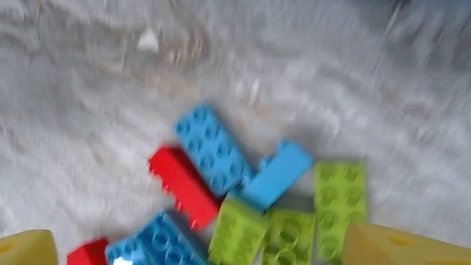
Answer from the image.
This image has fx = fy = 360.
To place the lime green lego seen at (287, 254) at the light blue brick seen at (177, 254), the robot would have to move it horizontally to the left in the image.
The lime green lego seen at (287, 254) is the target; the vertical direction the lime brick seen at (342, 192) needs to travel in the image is down.
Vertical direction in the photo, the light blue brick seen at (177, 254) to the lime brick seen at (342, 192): up.
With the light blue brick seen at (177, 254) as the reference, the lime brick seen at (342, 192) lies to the right in the picture.
